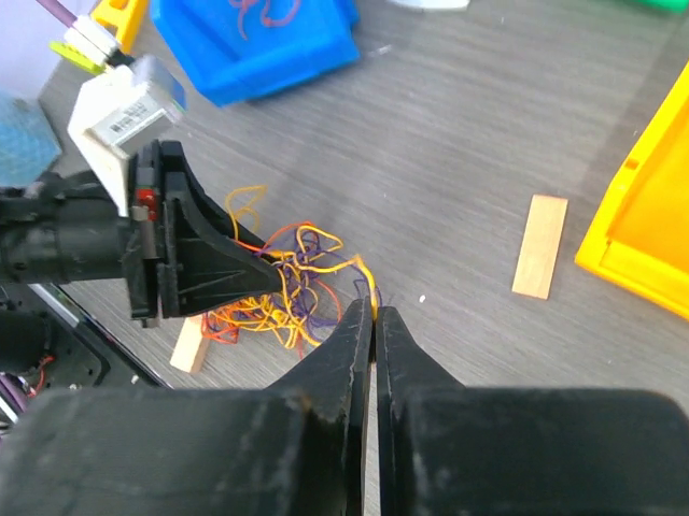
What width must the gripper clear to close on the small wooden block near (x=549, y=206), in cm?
Probably around 2.5 centimetres.
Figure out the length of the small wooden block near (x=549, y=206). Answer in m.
Best guess, 0.075 metres.
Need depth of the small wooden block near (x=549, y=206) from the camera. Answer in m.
0.344 metres from the camera.
